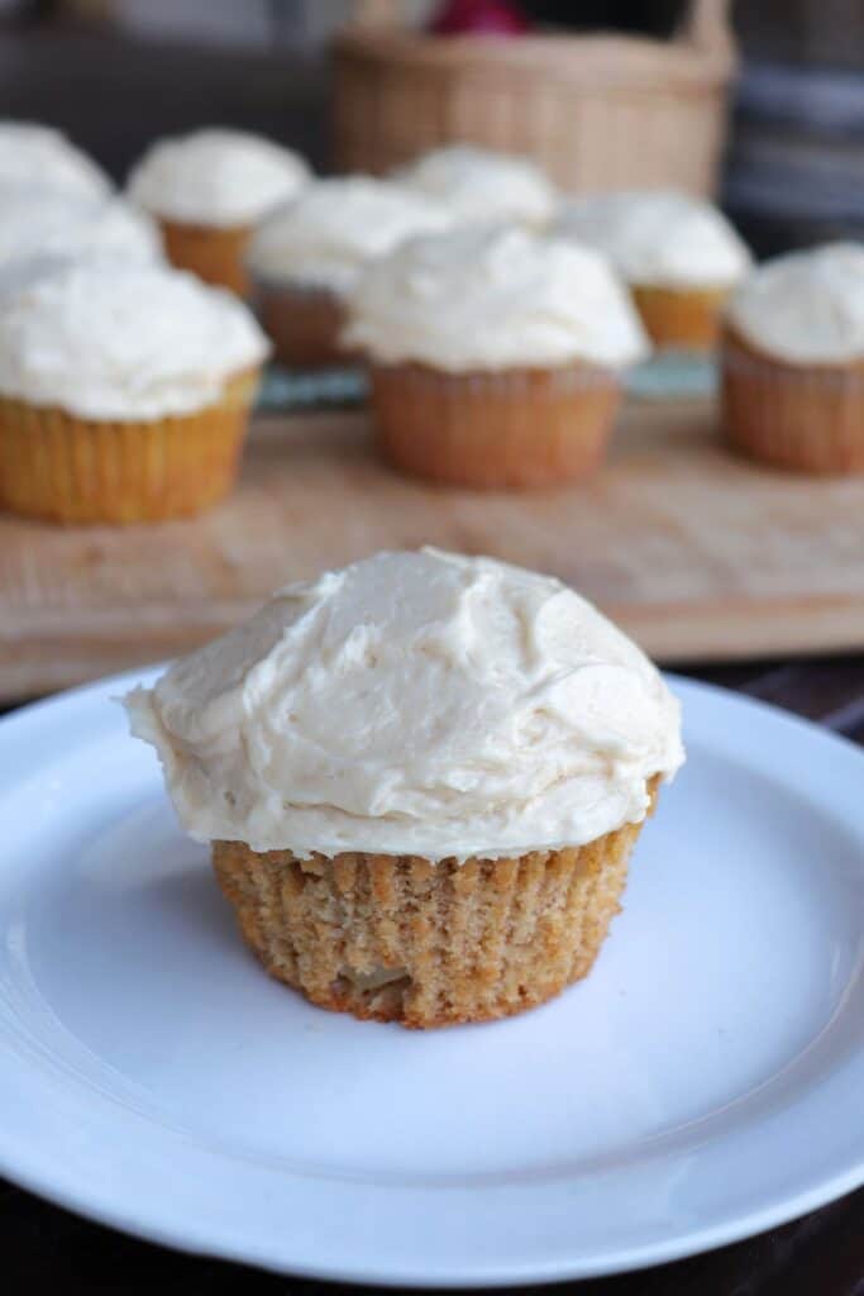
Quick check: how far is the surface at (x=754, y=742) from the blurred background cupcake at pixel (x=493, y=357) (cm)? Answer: Around 17.9 centimetres.
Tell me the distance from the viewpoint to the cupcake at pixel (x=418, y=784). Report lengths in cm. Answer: Roughly 32.2 centimetres from the viewpoint.
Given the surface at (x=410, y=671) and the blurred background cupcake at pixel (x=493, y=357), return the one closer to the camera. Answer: Going with the surface at (x=410, y=671).
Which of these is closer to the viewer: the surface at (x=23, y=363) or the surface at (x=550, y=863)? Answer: The surface at (x=550, y=863), by the look of it.
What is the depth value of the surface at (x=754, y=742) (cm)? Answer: I'd say 38.5 centimetres.
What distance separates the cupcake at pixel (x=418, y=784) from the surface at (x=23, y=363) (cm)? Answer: Around 21.2 centimetres, point to point.
